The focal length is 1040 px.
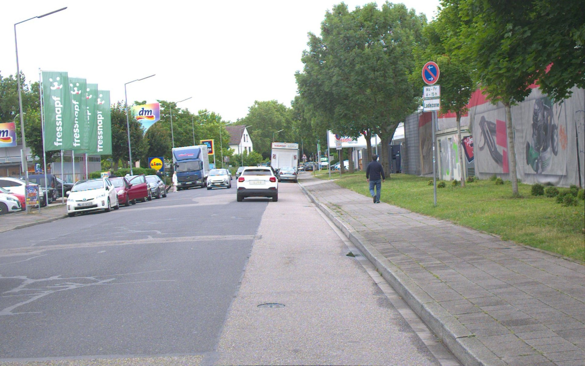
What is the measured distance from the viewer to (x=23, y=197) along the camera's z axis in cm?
4722

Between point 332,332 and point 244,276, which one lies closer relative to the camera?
point 332,332

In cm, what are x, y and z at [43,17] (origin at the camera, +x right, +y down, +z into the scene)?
(-1087, -704, 4585)

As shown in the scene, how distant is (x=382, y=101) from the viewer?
5767cm

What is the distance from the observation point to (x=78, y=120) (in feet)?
173

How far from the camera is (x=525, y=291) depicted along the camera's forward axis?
10.7m

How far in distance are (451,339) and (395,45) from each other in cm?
5003

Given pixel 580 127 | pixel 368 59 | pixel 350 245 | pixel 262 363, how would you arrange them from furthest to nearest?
pixel 368 59, pixel 580 127, pixel 350 245, pixel 262 363

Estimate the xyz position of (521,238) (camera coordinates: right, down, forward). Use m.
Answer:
(3.63, 0.93, 16.44)

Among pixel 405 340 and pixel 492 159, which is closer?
pixel 405 340

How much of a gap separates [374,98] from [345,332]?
159ft

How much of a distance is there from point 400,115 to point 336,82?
13175 millimetres

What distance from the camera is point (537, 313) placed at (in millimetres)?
9301

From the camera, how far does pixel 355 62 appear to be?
2286 inches

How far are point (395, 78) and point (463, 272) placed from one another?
48.9 m

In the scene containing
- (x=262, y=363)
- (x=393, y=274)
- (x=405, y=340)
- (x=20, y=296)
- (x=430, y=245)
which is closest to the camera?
(x=262, y=363)

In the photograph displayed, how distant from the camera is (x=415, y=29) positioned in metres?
58.6

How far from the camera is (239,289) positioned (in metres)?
12.7

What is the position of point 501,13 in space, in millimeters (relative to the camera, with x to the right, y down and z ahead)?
(3420, -2663, 16903)

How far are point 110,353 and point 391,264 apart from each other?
6.79 meters

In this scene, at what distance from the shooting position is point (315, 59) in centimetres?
6124

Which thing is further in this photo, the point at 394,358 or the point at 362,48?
the point at 362,48

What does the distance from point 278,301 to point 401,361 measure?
3.63m
